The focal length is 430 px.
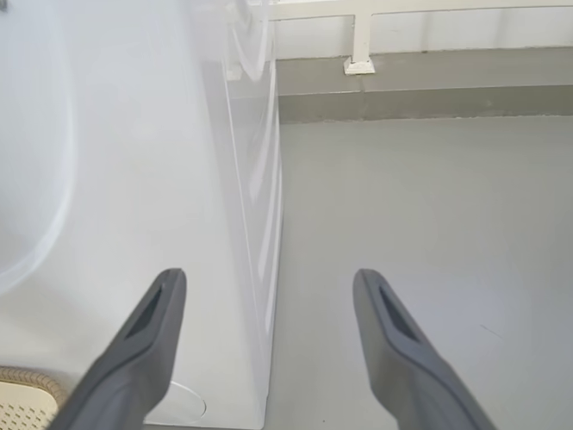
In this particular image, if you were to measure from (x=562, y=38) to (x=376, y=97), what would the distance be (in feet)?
1.68

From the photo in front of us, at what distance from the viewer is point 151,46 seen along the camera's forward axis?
0.18 meters

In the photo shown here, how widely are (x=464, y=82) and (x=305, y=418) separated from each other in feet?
2.50

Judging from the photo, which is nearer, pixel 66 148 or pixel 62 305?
pixel 66 148

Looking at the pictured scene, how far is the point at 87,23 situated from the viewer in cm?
17.5

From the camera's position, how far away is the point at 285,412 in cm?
45.6

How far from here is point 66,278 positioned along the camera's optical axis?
0.928 ft

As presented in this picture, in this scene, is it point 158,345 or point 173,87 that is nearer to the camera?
point 158,345

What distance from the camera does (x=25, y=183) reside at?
0.25m

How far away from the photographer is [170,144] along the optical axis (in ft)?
0.70

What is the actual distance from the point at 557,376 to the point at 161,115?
0.50 m

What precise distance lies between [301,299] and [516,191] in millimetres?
418

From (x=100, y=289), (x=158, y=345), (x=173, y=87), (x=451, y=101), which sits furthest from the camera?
(x=451, y=101)

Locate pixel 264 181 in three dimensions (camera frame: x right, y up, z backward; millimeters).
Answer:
(-22, 35, -440)

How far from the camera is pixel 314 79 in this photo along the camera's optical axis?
94.1cm

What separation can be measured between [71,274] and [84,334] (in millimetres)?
73

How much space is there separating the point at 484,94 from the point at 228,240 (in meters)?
0.82

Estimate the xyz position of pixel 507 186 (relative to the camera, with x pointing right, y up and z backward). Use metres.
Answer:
(0.373, 0.048, -0.729)

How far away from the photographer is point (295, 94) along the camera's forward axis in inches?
35.37

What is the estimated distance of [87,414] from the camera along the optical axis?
60mm

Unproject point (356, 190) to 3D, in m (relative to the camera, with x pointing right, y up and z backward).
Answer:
(0.123, 0.043, -0.746)

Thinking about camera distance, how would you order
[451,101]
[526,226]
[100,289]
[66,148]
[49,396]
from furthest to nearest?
[451,101] → [526,226] → [49,396] → [100,289] → [66,148]

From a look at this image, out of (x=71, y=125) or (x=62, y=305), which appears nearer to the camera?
(x=71, y=125)
